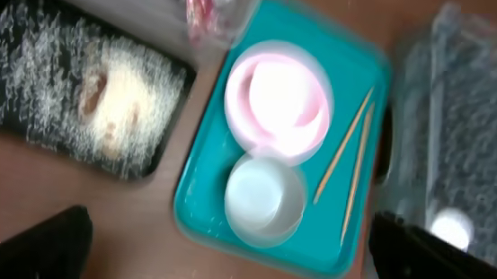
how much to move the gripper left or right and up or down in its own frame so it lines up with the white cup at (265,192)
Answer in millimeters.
51 to the right, then 224 down

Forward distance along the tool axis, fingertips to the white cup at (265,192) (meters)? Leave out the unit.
0.28

